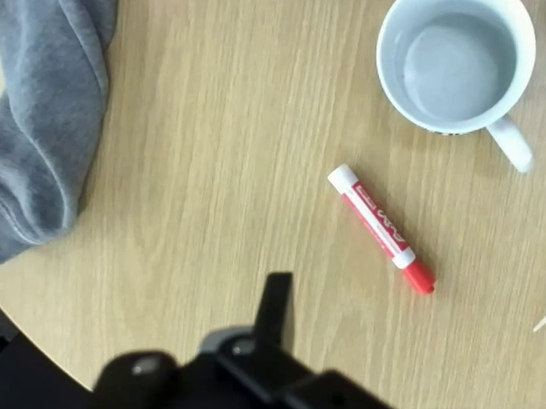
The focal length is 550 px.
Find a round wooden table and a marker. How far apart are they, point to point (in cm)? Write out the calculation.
Round wooden table: at (228, 147), depth ≈ 46.0 cm
Marker: at (381, 230), depth ≈ 42.3 cm
Offset in the image plane ≈ 14.3 cm
Depth offset = 46.0 - 42.3 = 3.7 cm
Total distance = sqrt(offset in the image plane^2 + depth offset^2) = sqrt(14.3^2 + 3.7^2) = 14.8 cm
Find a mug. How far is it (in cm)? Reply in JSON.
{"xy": [454, 54], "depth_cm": 40.3}
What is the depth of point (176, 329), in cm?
49.8
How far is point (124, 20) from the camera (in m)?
0.459
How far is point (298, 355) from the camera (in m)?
0.475
